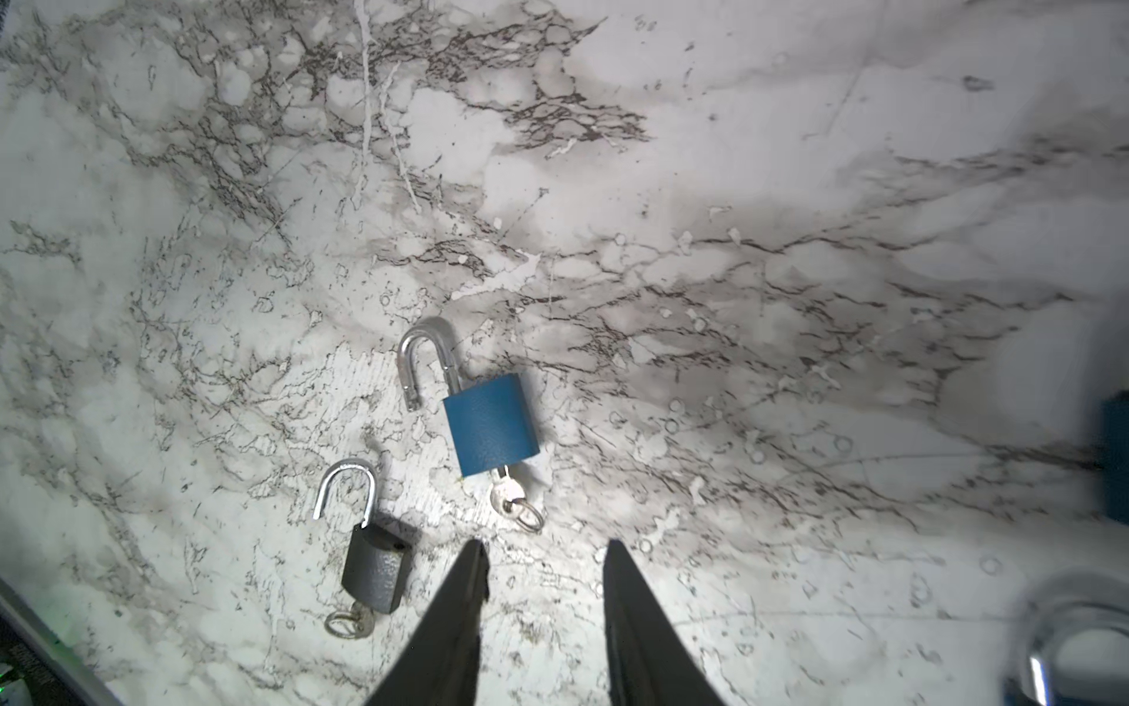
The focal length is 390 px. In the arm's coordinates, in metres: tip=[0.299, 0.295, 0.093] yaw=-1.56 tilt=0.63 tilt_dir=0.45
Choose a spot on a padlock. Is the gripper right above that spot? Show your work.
Padlock: pixel (488, 410)
Going straight down, the gripper lands at: (598, 482)
Offset right in the image: about -0.045 m
Offset up in the image: about 0.028 m
Image right, in the arm's axes = (cos(yaw), sin(yaw)) = (cos(-1.56), sin(-1.56)) = (0.011, -1.000)
Image up, in the arm's axes = (-sin(yaw), cos(yaw)) = (1.000, 0.011)
Move = offset right * image right + offset up * image up = -0.045 * (0.011, -1.000) + 0.028 * (1.000, 0.011) = (0.028, 0.045) m
Goal = tip + move = (0.299, 0.295) + (0.028, 0.045) = (0.327, 0.340) m
Distance to move = sqrt(0.028^2 + 0.045^2) = 0.053 m
Lined up (within 0.02 m)? 0.053 >= 0.02, so no
